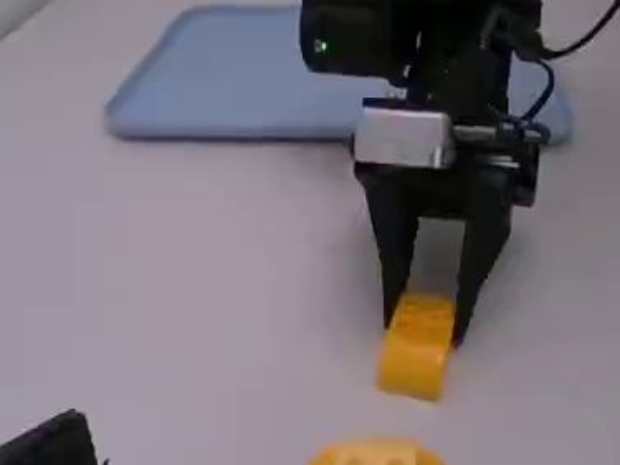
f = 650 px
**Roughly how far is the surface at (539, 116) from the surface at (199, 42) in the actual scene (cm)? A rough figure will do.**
Straight line: 35 cm.

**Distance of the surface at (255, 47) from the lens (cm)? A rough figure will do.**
Somewhere near 66 cm.

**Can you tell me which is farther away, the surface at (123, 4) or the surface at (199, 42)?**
The surface at (123, 4) is more distant.

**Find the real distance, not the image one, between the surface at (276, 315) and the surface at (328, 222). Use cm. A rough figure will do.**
It's about 9 cm.

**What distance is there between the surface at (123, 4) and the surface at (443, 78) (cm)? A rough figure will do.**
Approximately 56 cm.

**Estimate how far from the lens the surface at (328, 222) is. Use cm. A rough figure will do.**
Estimated at 44 cm.

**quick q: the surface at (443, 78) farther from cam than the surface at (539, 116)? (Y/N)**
N

